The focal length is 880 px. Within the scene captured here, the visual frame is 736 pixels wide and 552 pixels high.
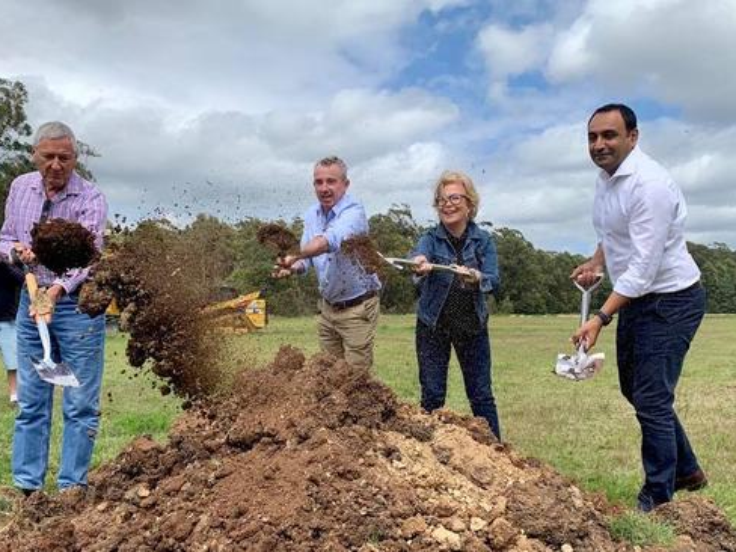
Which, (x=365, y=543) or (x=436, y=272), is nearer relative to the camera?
(x=365, y=543)

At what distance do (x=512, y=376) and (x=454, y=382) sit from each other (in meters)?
1.76

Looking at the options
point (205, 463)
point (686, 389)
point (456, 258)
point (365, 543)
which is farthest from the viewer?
point (686, 389)

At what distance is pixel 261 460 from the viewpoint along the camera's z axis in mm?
3824

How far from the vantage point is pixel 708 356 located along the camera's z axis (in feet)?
65.0

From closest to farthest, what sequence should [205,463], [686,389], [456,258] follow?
[205,463]
[456,258]
[686,389]

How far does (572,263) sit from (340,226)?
74519 mm

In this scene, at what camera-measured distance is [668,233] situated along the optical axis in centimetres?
465

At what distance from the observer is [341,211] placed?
598cm

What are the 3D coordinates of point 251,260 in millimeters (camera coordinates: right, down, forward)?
(-853, -115, 6415)

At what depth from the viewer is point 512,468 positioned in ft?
13.8

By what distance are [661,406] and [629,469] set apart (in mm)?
2359

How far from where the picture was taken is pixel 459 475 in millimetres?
3941

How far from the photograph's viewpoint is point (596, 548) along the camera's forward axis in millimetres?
3598

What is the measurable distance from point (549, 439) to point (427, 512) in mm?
5019

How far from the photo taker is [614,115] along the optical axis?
187 inches

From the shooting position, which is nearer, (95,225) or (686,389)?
(95,225)

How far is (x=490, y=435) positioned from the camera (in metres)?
4.75

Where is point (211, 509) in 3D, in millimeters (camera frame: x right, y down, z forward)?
(-624, 931, 3505)

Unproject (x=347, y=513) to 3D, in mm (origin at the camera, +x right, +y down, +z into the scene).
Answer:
(-78, 906, 3367)

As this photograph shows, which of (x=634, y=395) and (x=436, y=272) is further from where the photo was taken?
(x=436, y=272)

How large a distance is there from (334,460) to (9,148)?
53.3 metres

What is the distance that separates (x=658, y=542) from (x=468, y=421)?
1201 mm
